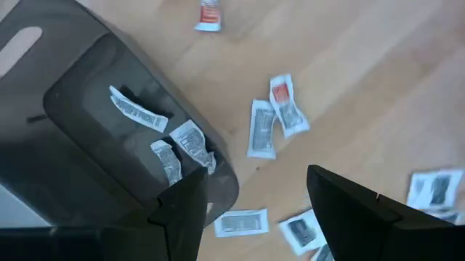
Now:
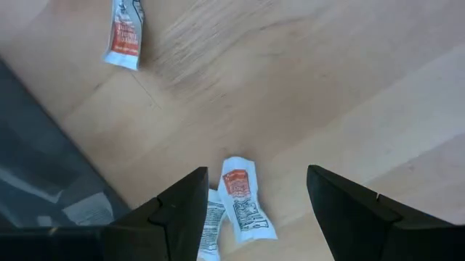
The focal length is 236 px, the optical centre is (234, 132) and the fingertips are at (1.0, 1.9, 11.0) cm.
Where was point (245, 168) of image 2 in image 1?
[284, 80]
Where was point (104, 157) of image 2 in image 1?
[192, 93]
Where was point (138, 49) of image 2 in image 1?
[218, 18]
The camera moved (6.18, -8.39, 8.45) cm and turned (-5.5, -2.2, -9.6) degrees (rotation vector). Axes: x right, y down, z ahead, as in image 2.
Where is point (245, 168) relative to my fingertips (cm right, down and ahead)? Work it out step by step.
Same point in image 1: (284, 80)
Lens distortion: small
Corrected for the turn = (284, 80) rotated by (5.5, 2.2, 9.6) degrees = (305, 65)
Parallax in y = 65 - 168 = -103 px
Pixels from centre = 65 - 132 = -67 px
Depth = (focal length * move down - pixels from centre * move ahead) / parallax = (236 * (-8.39) - (-67) * 8.45) / (-103) = (-1980.04 - (-566.15)) / (-103) = -1413.89 / (-103) = 13.7 cm
Right of the camera = (x - centre x) * depth / focal length = (245 - 234) * 13.7 / 236 = 0.6 cm
Down from the camera = (y - centre y) * depth / focal length = (168 - 132) * 13.7 / 236 = 2.1 cm
From the fingertips = (right, down, depth) - fingertips = (0.6, 2.1, 13.7) - (1.0, 1.9, 11.0) = (-0.4, 0.2, 2.7) cm
Is that point where the fingertips would close? no
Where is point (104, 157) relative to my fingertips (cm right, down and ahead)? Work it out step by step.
Same point in image 1: (192, 93)
Lens distortion: small
Corrected for the turn = (192, 93) rotated by (5.5, 2.2, 9.6) degrees = (210, 64)
Parallax in x = 210 - 104 = 106 px
Pixels from centre = 210 - 234 = -24 px
Depth = (focal length * move right - pixels from centre * move ahead) / parallax = (236 * 6.18 - (-24) * 8.45) / 106 = (1458.48 - (-202.8)) / 106 = 1661.28 / 106 = 15.7 cm
Right of the camera = (x - centre x) * depth / focal length = (104 - 234) * 15.7 / 236 = -8.6 cm
Down from the camera = (y - centre y) * depth / focal length = (157 - 132) * 15.7 / 236 = 1.7 cm
From the fingertips = (right, down, depth) - fingertips = (-8.6, 1.7, 15.7) - (1.0, 1.9, 11.0) = (-9.6, -0.2, 4.7) cm
Is that point where the fingertips would close? no
